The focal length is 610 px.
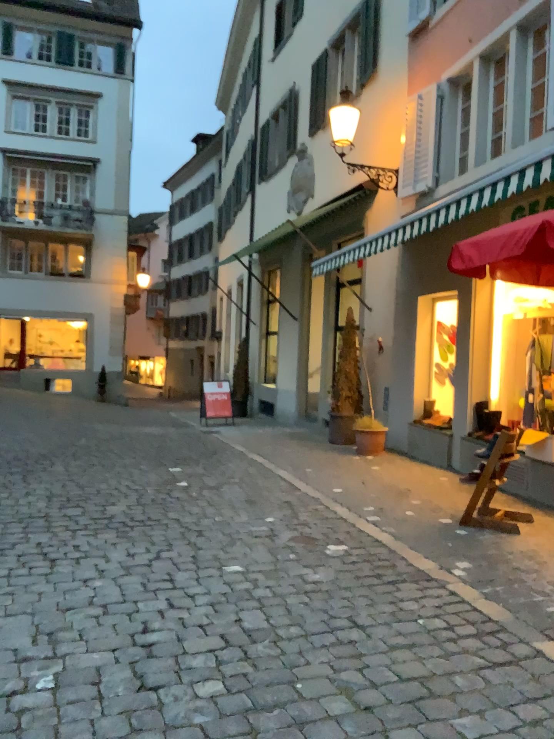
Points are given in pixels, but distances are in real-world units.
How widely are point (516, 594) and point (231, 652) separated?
175 centimetres

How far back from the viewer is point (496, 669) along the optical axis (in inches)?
104

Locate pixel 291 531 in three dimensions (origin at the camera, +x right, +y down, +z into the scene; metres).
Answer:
(0.12, 1.26, 4.54)

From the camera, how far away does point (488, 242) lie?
307 centimetres

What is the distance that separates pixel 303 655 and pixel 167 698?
2.10ft

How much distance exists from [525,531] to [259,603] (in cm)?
239

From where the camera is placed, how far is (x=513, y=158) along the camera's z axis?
4102 millimetres

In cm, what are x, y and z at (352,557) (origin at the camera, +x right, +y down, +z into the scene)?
(50, 129, 403)

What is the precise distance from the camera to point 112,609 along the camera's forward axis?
3066 mm

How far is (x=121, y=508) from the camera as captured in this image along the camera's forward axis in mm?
4930

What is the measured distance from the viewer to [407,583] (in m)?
3.60

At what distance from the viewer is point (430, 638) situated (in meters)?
2.90

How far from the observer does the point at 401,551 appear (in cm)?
418

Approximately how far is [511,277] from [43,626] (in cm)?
292

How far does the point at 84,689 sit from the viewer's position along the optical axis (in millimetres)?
2348

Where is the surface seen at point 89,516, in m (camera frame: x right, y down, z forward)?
(-1.41, 1.17, 4.64)
